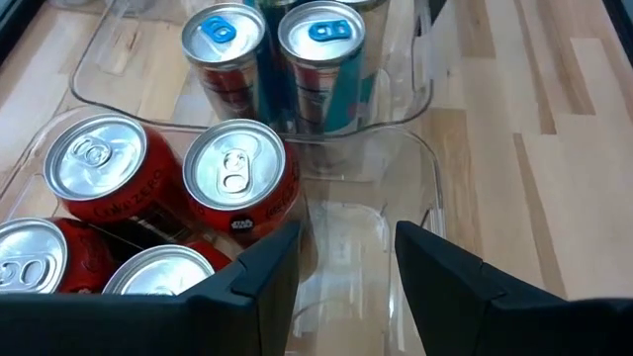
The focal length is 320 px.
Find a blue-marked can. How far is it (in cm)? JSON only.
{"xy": [321, 28], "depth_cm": 19.1}
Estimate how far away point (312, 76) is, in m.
0.191
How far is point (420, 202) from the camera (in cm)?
28.8
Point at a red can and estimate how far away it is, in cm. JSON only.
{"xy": [113, 176], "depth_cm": 16.6}
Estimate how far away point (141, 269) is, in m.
0.148
